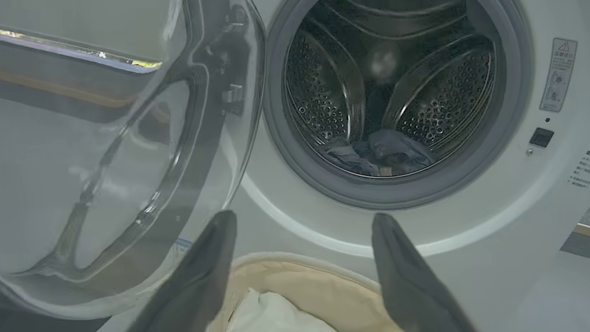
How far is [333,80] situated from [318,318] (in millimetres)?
486

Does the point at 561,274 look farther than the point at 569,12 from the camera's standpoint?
Yes

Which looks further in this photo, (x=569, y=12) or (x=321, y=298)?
(x=321, y=298)

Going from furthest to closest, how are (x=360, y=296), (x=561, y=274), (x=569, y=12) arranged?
(x=561, y=274), (x=360, y=296), (x=569, y=12)

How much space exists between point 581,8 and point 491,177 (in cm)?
21.8

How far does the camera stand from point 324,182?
53.0 centimetres

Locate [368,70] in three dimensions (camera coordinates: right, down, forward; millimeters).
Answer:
(158, -205, 745)

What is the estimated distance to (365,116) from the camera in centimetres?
77.7

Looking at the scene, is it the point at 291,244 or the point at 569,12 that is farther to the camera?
the point at 291,244

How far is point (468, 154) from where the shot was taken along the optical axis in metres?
0.453

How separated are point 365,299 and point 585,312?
75.2 cm

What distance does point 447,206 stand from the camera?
0.490 meters

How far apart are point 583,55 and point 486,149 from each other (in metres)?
0.145

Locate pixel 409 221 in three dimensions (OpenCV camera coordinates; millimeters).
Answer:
(175, 86, 514)

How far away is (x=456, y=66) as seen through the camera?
2.297 ft

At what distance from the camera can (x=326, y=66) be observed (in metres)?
0.752

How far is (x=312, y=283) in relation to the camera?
559 millimetres

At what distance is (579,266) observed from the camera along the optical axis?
3.325ft

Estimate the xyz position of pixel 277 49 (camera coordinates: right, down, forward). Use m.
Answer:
(-0.021, -0.149, 0.447)

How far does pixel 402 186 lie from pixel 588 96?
0.251 metres

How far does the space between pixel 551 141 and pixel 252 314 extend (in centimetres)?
50.4

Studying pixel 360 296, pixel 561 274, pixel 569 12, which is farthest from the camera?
pixel 561 274

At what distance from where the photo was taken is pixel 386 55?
0.725 meters
